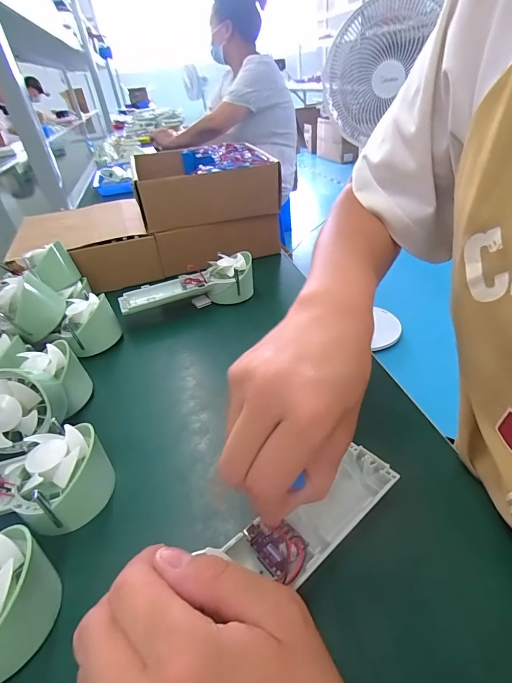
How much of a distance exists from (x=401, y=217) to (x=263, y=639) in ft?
0.991

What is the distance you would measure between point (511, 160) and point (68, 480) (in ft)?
1.064

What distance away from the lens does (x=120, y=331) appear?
42.7 cm

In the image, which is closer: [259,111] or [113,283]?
[113,283]

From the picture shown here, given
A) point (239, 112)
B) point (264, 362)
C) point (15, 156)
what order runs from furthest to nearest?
point (15, 156) > point (239, 112) > point (264, 362)

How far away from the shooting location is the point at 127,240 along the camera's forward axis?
49.8 centimetres

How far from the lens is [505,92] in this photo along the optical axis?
0.632ft

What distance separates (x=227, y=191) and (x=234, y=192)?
1.1 cm

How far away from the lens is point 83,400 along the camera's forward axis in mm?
335

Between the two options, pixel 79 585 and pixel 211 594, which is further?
pixel 79 585

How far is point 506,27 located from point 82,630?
0.354 meters

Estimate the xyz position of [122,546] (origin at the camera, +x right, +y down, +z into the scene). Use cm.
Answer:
(-8.8, 13.5, 23.5)

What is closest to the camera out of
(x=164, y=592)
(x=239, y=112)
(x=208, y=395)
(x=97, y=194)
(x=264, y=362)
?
(x=164, y=592)

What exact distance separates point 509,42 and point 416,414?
0.249 metres

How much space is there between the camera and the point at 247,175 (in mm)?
498

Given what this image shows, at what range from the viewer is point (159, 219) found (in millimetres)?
495

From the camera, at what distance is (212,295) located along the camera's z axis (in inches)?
18.42

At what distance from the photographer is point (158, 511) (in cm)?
25.1

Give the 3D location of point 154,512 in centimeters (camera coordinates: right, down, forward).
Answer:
(-7.2, 12.0, 25.1)

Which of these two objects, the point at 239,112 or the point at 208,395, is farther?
the point at 239,112

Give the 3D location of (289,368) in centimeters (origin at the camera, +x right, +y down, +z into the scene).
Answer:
(1.7, 1.3, 17.7)

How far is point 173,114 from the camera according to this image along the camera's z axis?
2441 mm

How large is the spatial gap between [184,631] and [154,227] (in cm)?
47.1
